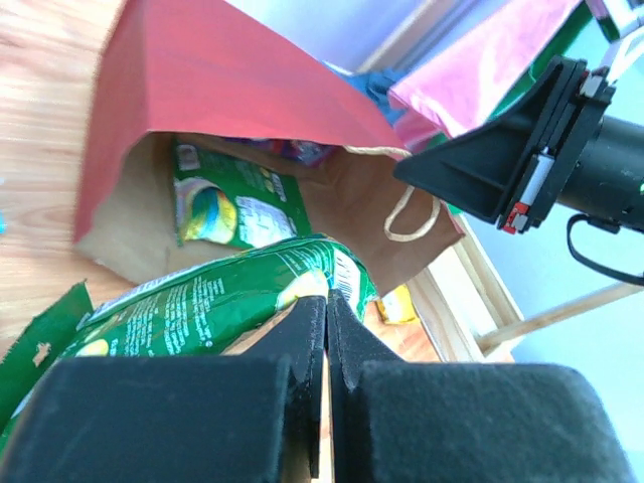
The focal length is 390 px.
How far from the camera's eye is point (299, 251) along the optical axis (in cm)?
15.0

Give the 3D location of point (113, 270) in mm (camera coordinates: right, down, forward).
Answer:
(-175, 20, 318)

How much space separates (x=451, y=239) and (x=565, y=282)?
1.361ft

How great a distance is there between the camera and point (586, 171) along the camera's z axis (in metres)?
0.219

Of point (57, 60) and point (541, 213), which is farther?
point (57, 60)

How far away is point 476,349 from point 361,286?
0.435 metres

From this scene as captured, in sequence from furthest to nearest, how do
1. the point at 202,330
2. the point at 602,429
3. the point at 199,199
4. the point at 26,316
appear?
1. the point at 199,199
2. the point at 26,316
3. the point at 202,330
4. the point at 602,429

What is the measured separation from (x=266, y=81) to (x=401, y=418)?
1.036 ft

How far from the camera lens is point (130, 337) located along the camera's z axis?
0.128 metres

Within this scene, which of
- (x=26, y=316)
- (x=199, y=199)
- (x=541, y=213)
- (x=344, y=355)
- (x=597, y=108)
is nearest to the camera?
(x=344, y=355)

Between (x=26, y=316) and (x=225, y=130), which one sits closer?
(x=225, y=130)

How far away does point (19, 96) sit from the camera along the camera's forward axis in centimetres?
34.1

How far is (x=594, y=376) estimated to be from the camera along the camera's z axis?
679 mm

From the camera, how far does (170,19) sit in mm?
311

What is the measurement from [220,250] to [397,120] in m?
0.327

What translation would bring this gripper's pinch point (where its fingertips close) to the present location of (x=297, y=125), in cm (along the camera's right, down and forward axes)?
(-2.0, -9.9, 11.6)

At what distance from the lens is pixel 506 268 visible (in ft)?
2.448

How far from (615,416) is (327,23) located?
2.777 feet

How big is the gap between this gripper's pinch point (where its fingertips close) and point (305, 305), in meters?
0.033

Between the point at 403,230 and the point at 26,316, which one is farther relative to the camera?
the point at 403,230

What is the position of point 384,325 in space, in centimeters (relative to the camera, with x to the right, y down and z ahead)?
(7.5, 10.6, 51.8)

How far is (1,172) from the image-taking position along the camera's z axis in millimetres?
301

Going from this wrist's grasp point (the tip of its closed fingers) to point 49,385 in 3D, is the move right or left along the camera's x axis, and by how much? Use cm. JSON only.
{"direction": "left", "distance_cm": 2.3}

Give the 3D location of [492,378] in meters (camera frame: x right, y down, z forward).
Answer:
(0.014, 0.012, 0.034)

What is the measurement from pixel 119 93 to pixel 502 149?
0.910ft

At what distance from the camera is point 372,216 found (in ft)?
1.601

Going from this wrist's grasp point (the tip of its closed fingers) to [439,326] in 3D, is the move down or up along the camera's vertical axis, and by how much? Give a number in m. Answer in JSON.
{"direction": "down", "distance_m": 0.098}
